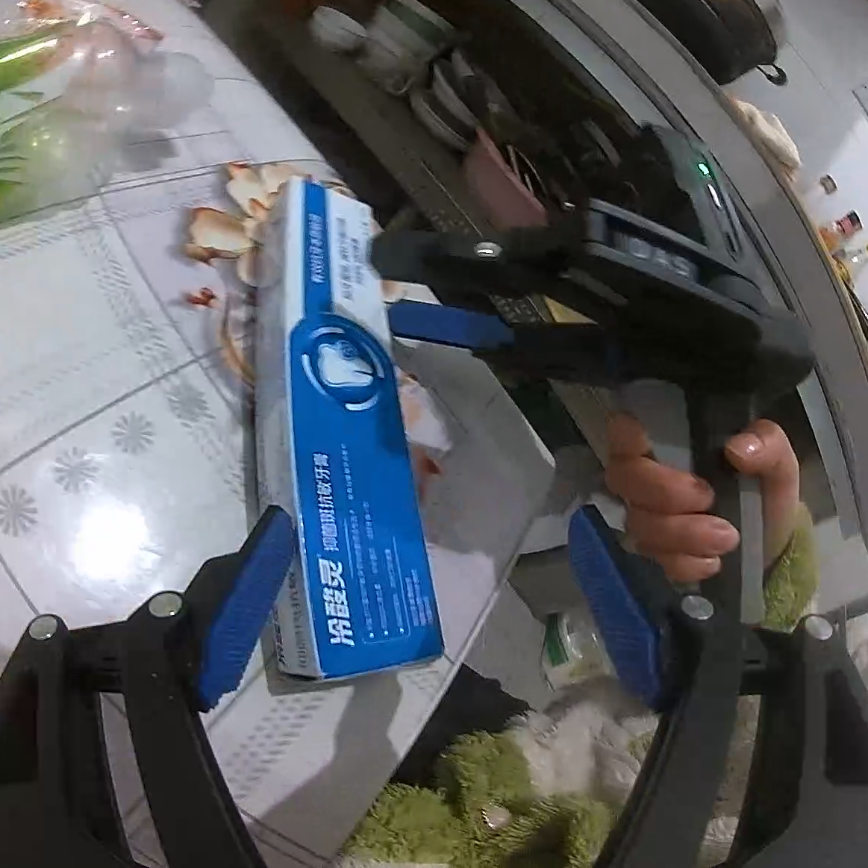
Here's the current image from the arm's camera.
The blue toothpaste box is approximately 57 millimeters in width.
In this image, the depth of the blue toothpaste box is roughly 137 millimeters.
